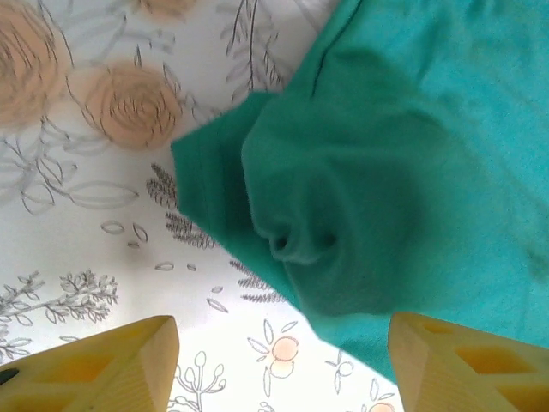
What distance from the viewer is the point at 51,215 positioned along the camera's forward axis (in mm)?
106

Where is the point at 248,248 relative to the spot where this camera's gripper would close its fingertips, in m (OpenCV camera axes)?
(-0.012, -0.019, 0.027)

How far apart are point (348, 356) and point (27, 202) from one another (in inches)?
5.14

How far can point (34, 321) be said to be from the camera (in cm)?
10.8

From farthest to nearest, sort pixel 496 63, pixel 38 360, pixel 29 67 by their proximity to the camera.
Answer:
pixel 496 63
pixel 29 67
pixel 38 360

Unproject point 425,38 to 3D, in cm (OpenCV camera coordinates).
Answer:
(5.8, -6.6, 13.0)

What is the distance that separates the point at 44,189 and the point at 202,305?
6.4 cm

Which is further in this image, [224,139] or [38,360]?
[224,139]

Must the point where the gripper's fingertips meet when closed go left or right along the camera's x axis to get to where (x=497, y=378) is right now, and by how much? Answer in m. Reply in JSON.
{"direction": "right", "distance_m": 0.037}

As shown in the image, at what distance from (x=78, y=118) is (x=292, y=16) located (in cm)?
7.9

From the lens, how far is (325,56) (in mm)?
120

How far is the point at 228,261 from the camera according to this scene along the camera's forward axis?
122 millimetres

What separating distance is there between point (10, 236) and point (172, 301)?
0.179 feet

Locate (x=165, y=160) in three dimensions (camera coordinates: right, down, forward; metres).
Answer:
(-0.037, -0.015, 0.112)

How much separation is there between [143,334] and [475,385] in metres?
0.069

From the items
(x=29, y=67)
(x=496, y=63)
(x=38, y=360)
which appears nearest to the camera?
(x=38, y=360)

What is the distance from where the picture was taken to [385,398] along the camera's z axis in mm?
146

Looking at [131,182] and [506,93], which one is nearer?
[131,182]

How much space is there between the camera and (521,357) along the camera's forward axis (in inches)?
2.54

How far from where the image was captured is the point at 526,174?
0.490ft

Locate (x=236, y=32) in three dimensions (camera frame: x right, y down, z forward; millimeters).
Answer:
(-14, -59, 113)

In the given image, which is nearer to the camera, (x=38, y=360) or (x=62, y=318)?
(x=38, y=360)

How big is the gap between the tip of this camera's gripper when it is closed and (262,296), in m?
0.033

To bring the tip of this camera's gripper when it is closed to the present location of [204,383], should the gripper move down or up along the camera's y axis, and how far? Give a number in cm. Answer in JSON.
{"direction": "down", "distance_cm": 3.2}

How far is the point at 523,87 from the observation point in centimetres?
14.3

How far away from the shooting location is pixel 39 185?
10.4 cm
